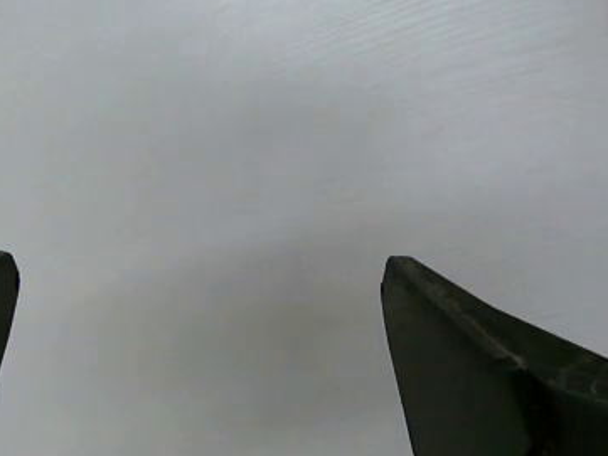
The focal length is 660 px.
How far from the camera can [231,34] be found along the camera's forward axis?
0.352 m

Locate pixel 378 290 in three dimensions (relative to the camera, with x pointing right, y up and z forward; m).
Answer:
(0.040, -0.034, 0.373)

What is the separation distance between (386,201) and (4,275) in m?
0.251

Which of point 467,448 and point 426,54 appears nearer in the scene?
point 467,448

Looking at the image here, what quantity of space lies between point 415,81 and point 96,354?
241 millimetres

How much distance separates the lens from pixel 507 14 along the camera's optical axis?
344mm

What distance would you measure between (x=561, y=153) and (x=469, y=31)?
0.079 meters

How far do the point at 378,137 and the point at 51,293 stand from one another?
212mm

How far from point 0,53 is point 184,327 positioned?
0.630 ft

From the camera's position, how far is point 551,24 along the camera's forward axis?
1.128 ft

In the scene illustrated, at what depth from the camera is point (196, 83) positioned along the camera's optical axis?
357mm

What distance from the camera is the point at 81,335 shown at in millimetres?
389

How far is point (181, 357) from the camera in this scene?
15.25 inches

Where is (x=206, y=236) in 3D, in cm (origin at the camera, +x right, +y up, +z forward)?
(-5.6, -0.5, 37.3)

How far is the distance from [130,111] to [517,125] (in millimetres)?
207

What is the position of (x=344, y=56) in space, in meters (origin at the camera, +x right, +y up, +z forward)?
(0.021, 0.091, 0.351)

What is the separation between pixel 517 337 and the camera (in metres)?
0.100

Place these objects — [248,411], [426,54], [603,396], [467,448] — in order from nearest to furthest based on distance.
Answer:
1. [603,396]
2. [467,448]
3. [426,54]
4. [248,411]

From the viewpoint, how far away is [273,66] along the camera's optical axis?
35.4 centimetres

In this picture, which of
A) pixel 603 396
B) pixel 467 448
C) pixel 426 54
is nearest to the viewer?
pixel 603 396

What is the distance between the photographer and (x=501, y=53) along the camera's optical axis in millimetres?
348

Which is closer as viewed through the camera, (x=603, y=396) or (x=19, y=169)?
(x=603, y=396)

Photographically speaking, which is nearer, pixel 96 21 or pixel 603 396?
pixel 603 396
